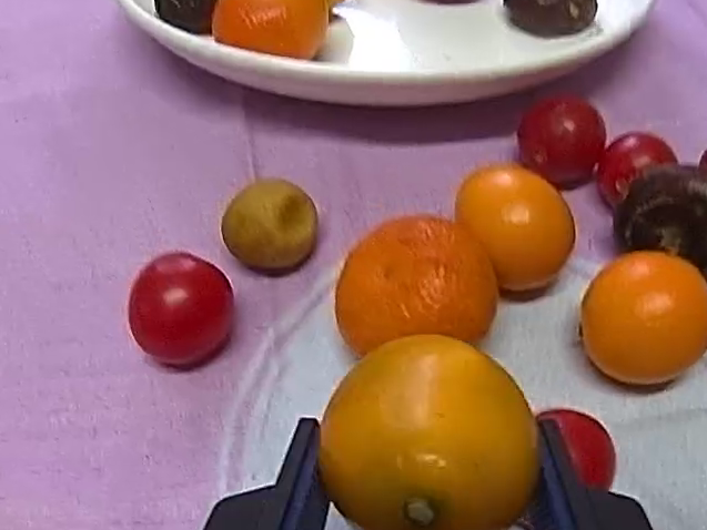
Prompt: Printing this photo line by line beginning at the top, would the small red tomato near column 179, row 305 start printing earlier than the round orange near column 425, row 440?
Response: yes

Prompt: When passing the round orange near column 425, row 440 over to the small red tomato near column 179, row 305, does the object travel rightward in the photo?
Response: no

Prompt: Does the round orange near column 425, row 440 fail to be farther from the camera than the small red tomato near column 179, row 305?
Response: yes

Prompt: To help a person at the camera spot the round orange near column 425, row 440, should I tell them it's right or left of the small red tomato near column 179, row 305?
Response: right

